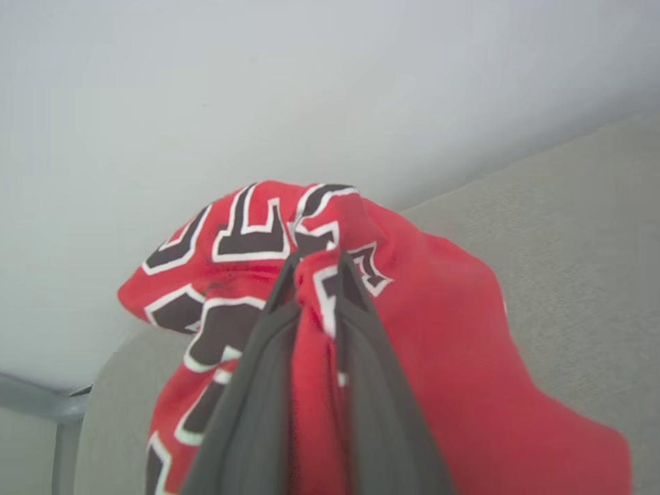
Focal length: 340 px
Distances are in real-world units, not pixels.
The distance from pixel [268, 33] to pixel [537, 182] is 13.8 in.
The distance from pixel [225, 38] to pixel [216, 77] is 1.7 in.
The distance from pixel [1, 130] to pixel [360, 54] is 15.9 in.
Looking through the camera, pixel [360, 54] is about 15.3 in away.
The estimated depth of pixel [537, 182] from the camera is 15.5 in.
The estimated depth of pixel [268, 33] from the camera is 13.8 in.
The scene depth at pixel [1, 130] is 13.5 in.
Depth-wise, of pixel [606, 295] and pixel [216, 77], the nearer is pixel [606, 295].
